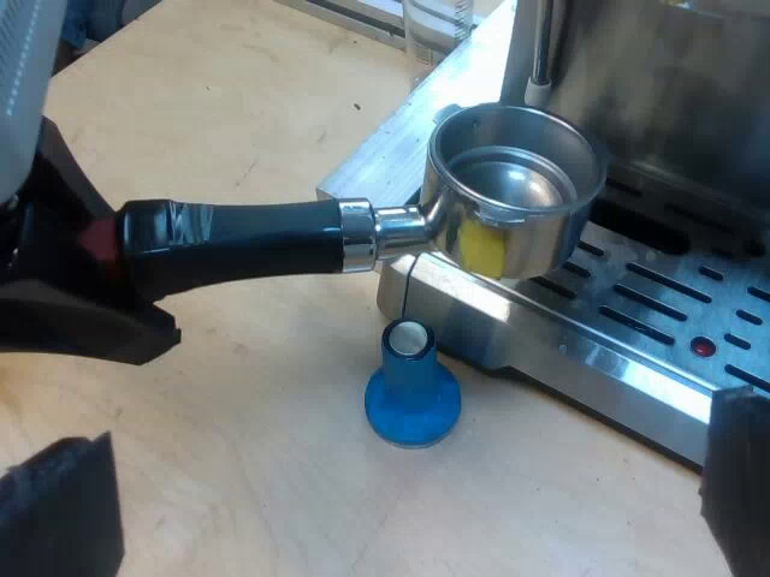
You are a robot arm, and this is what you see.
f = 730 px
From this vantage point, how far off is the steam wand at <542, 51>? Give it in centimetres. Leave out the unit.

38.4

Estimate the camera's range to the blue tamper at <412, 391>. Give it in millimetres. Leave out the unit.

353

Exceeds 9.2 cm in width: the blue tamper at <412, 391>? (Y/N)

N.

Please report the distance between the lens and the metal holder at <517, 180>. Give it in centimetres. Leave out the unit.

27.4

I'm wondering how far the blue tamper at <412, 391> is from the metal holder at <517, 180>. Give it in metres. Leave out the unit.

0.125

